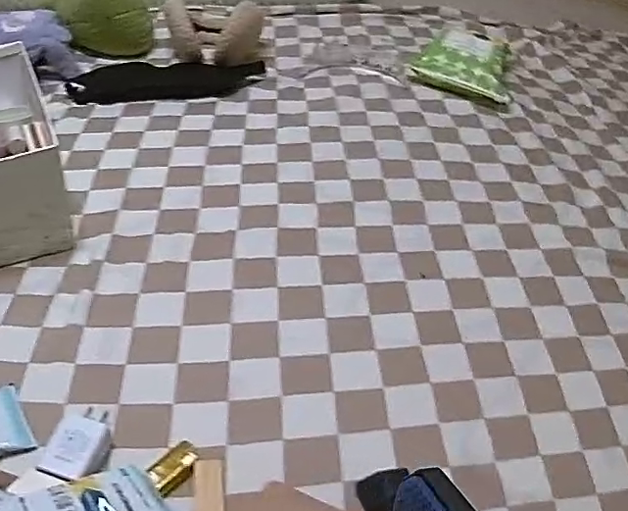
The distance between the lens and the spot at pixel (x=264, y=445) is 40.3 cm.
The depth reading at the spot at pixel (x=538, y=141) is 77.0 cm.
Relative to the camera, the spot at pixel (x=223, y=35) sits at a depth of 78.6 cm.
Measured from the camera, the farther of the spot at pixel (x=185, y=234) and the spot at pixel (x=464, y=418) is the spot at pixel (x=185, y=234).
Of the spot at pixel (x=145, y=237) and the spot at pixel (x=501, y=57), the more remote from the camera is the spot at pixel (x=501, y=57).
